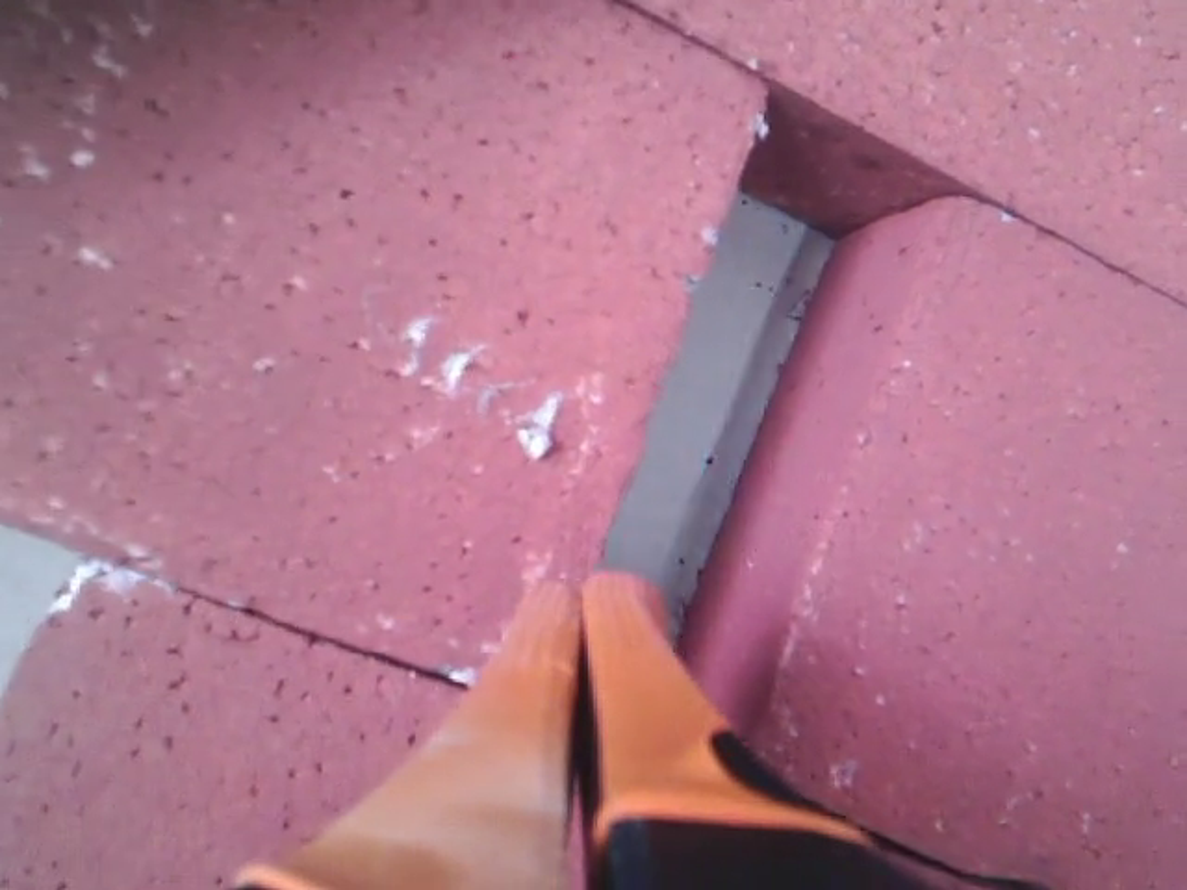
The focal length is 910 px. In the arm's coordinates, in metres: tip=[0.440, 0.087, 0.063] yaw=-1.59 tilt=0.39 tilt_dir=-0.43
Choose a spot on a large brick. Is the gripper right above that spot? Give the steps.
Large brick: pixel (941, 616)
Spot straight below the gripper: (552, 596)
Gap right in the picture ≈ 0.072 m
Gap up in the picture ≈ -0.006 m
Picture right, in the arm's axes = (cos(yaw), sin(yaw)) = (cos(-1.59), sin(-1.59)) = (-0.019, -1.000)
Picture up, in the arm's axes = (-sin(yaw), cos(yaw)) = (1.000, -0.019)
Move = gap right × picture right + gap up × picture up = 0.072 × (-0.019, -1.000) + (-0.006) × (1.000, -0.019) = (-0.007, -0.072) m
Target = tip + move = (0.440, 0.087) + (-0.007, -0.072) = (0.433, 0.015) m
Distance to move = √((-0.007)² + (-0.072)²) = 0.072 m
Lined up (within 0.02 m)? 0.072 ≥ 0.02, so no
